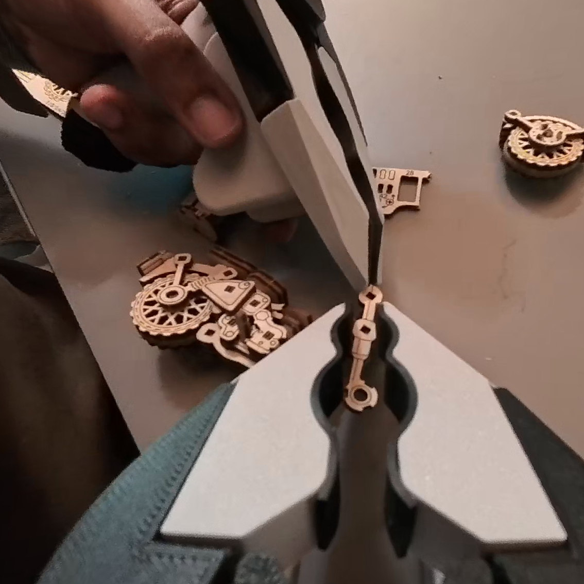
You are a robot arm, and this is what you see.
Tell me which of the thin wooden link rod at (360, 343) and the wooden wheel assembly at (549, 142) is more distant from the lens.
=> Looks like the wooden wheel assembly.
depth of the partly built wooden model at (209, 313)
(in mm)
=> Depth: 163 mm.
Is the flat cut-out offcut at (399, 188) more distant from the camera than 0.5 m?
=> no
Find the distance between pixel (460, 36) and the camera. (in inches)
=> Looks like 10.0 in.
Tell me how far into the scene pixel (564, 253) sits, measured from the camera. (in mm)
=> The depth is 172 mm.
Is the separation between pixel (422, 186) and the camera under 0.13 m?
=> no
